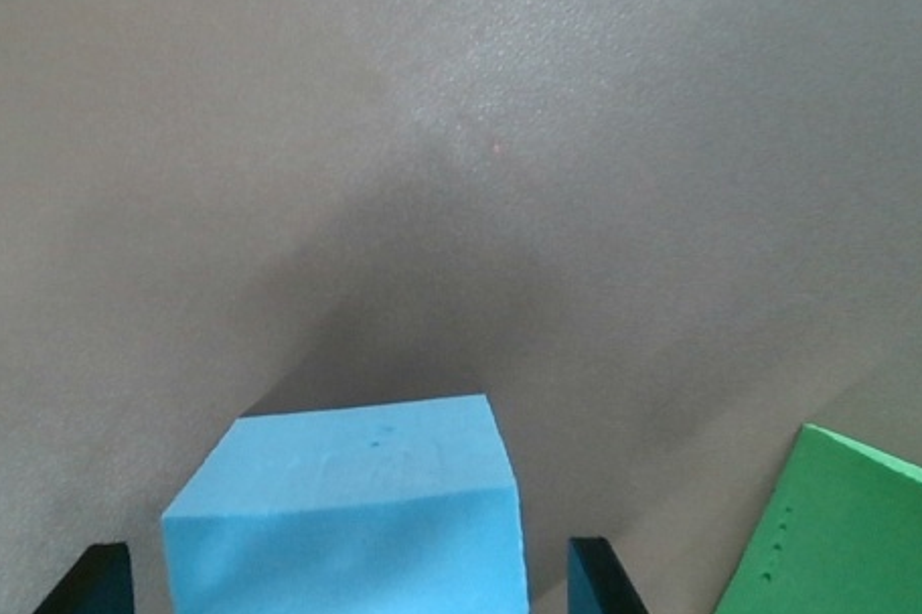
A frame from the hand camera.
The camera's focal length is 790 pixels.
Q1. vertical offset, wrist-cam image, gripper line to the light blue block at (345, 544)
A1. Up 1.7 centimetres

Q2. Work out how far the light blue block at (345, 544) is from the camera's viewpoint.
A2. 13.2 centimetres

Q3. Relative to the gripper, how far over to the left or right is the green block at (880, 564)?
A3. Right 10.3 centimetres

